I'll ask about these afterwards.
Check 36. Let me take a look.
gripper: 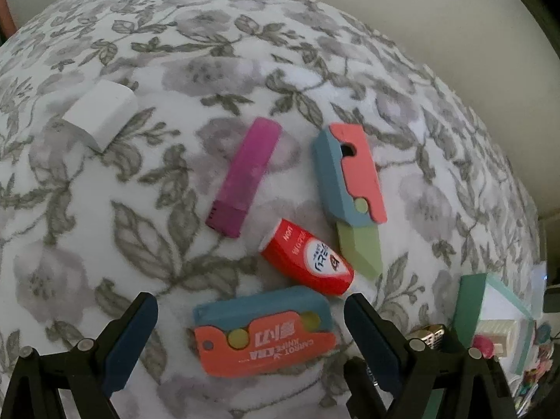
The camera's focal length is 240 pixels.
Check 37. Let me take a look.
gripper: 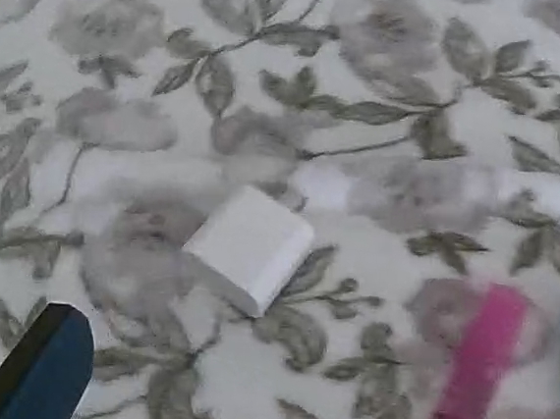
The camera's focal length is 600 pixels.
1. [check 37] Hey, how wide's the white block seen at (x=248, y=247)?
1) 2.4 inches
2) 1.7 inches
2) 1.7 inches
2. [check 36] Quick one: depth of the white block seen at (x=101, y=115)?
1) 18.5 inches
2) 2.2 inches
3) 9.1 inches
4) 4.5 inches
4) 4.5 inches
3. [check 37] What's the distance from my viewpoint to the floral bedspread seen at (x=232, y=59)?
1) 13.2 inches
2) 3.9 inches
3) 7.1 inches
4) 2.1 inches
1) 13.2 inches
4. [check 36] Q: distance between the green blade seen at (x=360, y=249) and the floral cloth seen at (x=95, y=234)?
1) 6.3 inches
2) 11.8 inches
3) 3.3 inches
1) 6.3 inches
